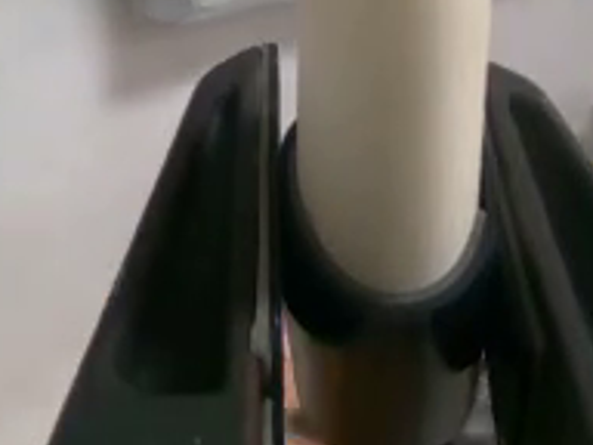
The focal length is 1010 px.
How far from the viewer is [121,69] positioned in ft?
2.368

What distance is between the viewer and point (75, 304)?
0.754m

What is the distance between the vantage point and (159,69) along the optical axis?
74.9 cm

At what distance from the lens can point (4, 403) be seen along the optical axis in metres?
0.726
